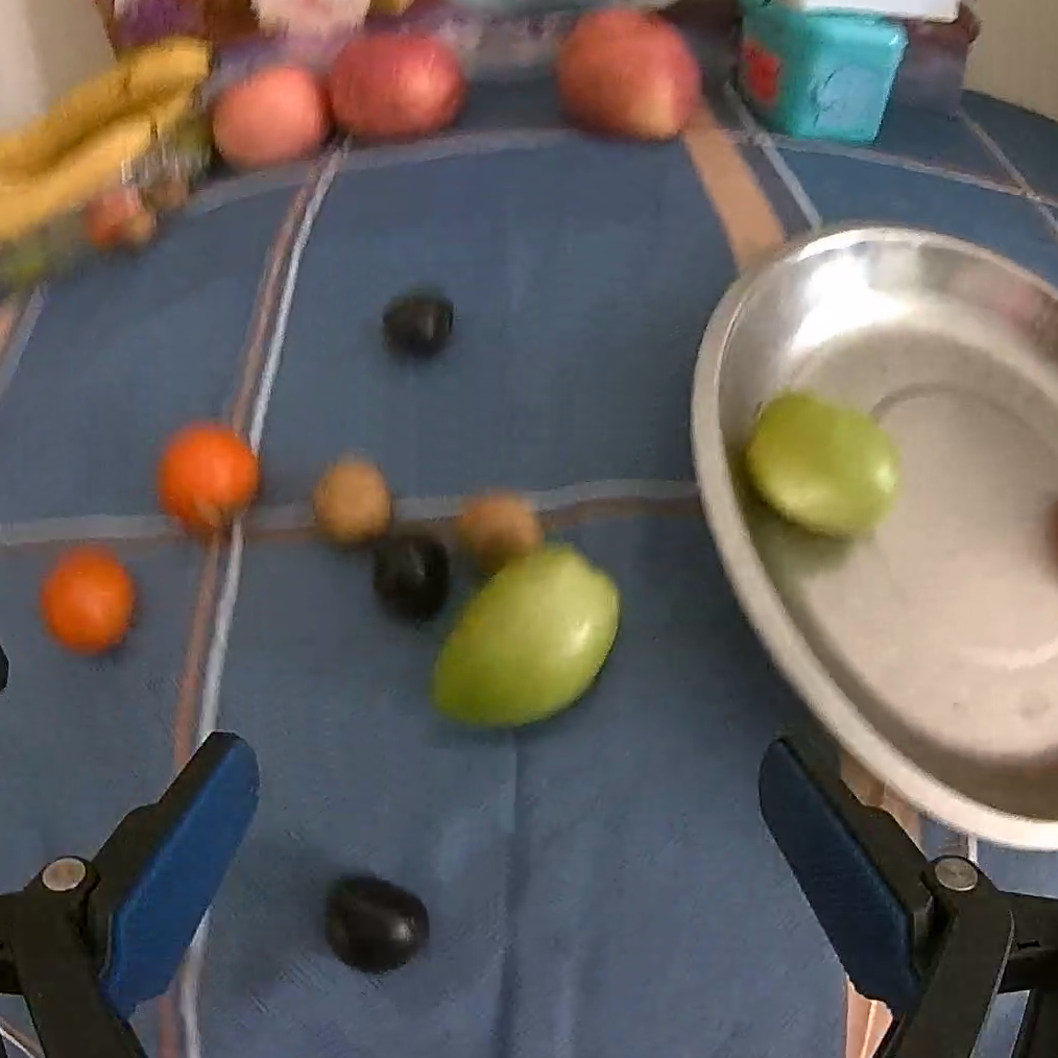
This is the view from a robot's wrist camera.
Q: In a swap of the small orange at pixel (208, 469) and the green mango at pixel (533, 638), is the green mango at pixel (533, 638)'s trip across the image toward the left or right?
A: left
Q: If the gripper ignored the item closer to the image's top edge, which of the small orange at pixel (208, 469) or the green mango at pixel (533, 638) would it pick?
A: the green mango
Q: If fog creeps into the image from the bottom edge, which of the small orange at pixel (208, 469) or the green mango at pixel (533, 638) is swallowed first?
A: the green mango
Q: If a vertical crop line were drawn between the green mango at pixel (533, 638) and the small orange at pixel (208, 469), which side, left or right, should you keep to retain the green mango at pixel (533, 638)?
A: right
